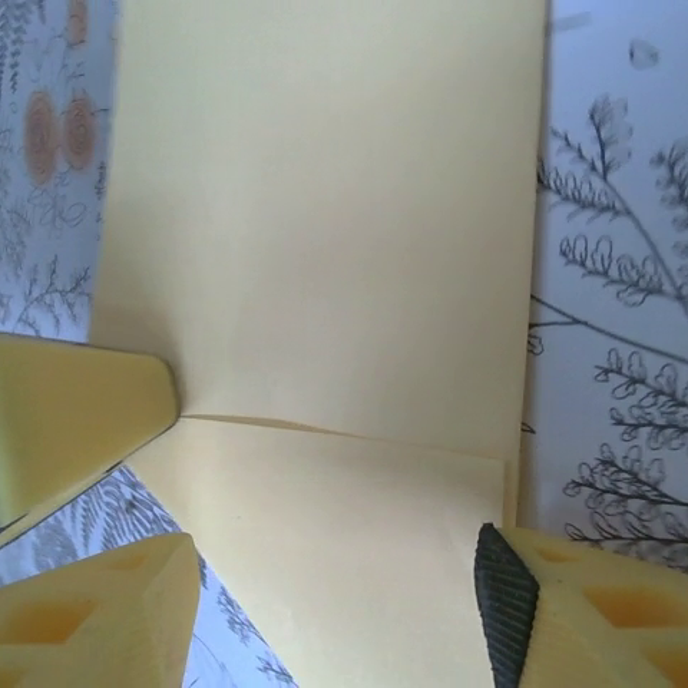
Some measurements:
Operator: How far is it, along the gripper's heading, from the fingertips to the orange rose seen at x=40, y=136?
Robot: 7.4 in
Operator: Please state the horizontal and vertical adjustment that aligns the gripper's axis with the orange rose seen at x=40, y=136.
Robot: left by 5.0 in, up by 2.0 in
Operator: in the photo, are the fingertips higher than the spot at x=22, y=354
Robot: no
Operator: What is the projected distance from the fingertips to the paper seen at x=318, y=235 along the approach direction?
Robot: 2.0 in
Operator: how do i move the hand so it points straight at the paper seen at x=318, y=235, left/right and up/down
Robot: left by 0.2 in, up by 1.6 in
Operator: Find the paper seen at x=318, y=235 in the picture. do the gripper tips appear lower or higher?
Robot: lower
